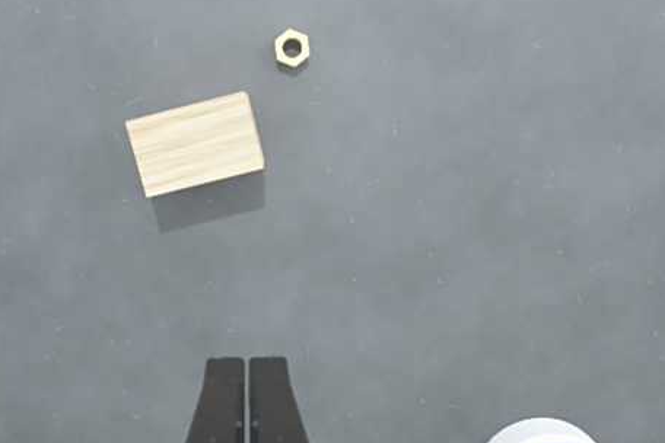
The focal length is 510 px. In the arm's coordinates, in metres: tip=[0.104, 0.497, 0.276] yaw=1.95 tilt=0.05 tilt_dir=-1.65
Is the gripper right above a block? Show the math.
Block: at (196, 143)
Spot straight below the gripper: (261, 208)
Error right in the picture ≈ -0.036 m
Error up in the picture ≈ 0.045 m
Picture right, in the arm's axes = (cos(yaw), sin(yaw)) = (cos(1.95), sin(1.95)) = (-0.370, 0.929)
Picture up, in the arm's axes = (-sin(yaw), cos(yaw)) = (-0.929, -0.370)
Move = error right · picture right + error up · picture up = -0.036 · (-0.370, 0.929) + 0.045 · (-0.929, -0.370) = (-0.028, -0.050) m
Target = tip + move = (0.104, 0.497) + (-0.028, -0.050) = (0.076, 0.447) m
Length of the move = √((-0.028)² + (-0.050)²) = 0.057 m
Lined up (within 0.02 m)? 0.057 ≥ 0.02, so no
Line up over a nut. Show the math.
Nut: at (299, 40)
Spot straight below the gripper: (261, 208)
Error right in the picture ≈ 0.023 m
Error up in the picture ≈ 0.107 m
Picture right, in the arm's axes = (cos(yaw), sin(yaw)) = (cos(1.95), sin(1.95)) = (-0.370, 0.929)
Picture up, in the arm's axes = (-sin(yaw), cos(yaw)) = (-0.929, -0.370)
Move = error right · picture right + error up · picture up = 0.023 · (-0.370, 0.929) + 0.107 · (-0.929, -0.370) = (-0.108, -0.018) m
Target = tip + move = (0.104, 0.497) + (-0.108, -0.018) = (-0.004, 0.479) m
Length of the move = √((-0.108)² + (-0.018)²) = 0.109 m
Lined up before moving (within 0.02 m)? 0.109 ≥ 0.02, so no
